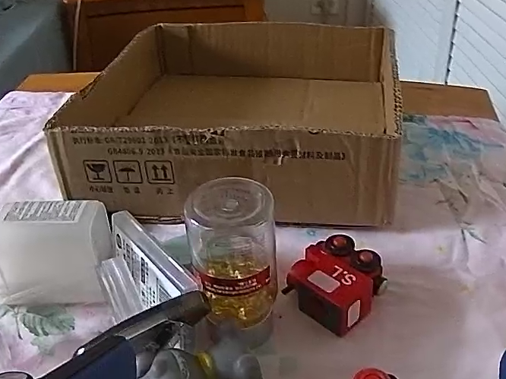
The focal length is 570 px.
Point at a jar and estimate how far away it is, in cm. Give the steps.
Pixel: (231, 216)
Endpoints: (193, 264), (275, 259)
Apparent span = sqrt((275 - 193)^2 + (264 - 259)^2) = 82 px
Physical span ≈ 4.2 cm
Distance from the camera = focal length * physical span / apparent span = 570 * 4.2 / 82 = 29.2 cm
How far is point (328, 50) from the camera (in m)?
0.577
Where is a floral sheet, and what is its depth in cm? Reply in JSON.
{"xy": [475, 270], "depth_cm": 37.4}
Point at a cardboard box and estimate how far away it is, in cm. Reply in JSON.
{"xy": [290, 105], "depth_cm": 54.3}
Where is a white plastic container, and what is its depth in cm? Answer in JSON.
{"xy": [36, 250], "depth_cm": 30.8}
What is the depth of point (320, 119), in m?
0.518
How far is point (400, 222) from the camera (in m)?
0.418
